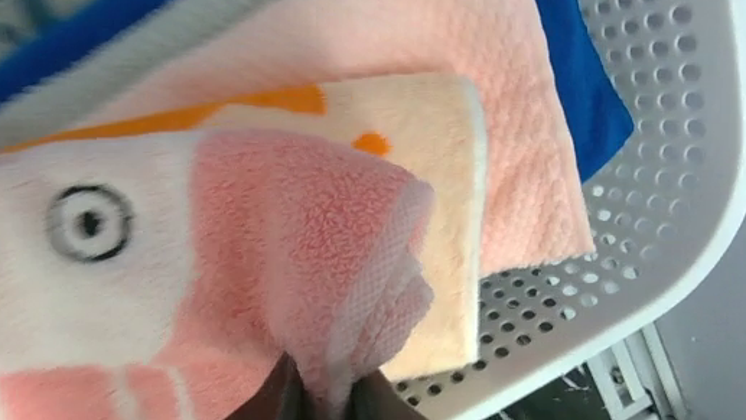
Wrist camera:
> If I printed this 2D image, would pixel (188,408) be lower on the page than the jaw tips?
Yes.
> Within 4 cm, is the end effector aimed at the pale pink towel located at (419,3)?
No.
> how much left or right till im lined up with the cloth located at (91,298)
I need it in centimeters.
6.4 cm to the left or so.
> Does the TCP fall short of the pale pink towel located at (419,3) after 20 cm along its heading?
No.
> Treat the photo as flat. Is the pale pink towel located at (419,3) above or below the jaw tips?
The pale pink towel located at (419,3) appears above the jaw tips in the photo.
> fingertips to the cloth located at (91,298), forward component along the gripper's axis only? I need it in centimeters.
About 1.6 cm.
